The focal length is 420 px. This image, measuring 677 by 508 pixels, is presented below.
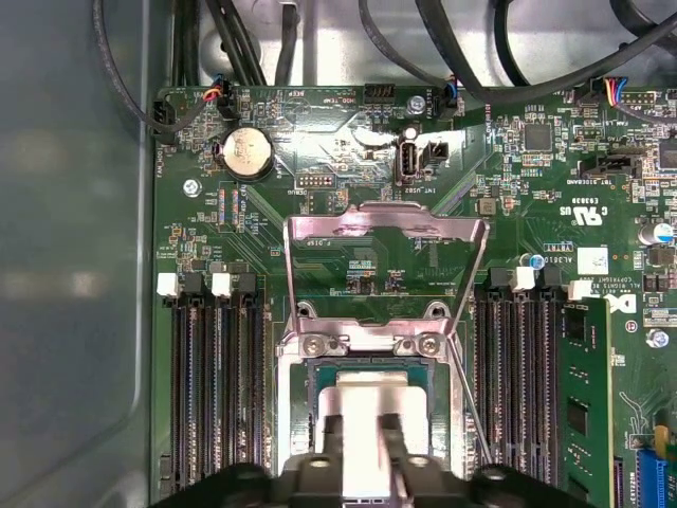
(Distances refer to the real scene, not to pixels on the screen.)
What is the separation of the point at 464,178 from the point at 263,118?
0.089 meters

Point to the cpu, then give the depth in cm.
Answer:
(372, 400), 16.4 cm

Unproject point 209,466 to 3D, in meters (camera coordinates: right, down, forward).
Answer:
(-0.052, 0.085, 0.171)

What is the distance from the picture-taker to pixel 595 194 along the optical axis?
0.178 m

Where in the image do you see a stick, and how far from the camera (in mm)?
(582, 402), 155 mm

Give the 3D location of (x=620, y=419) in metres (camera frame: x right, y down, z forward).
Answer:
(0.120, 0.068, 0.175)

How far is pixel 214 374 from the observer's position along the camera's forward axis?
0.565 feet

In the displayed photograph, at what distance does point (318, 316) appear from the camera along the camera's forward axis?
0.175m

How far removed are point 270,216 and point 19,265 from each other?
0.299ft

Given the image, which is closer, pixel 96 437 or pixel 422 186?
pixel 96 437

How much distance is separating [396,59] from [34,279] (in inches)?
4.86

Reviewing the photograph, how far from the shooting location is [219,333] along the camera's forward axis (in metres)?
0.172

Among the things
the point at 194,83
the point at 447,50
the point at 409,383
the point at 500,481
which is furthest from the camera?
the point at 194,83

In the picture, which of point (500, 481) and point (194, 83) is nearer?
point (500, 481)

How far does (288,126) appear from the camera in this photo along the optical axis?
179 mm

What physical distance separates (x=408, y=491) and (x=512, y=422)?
100 mm

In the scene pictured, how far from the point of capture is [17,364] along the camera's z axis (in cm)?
10.4

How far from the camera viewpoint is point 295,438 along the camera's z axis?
172mm

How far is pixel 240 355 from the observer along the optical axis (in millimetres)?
173
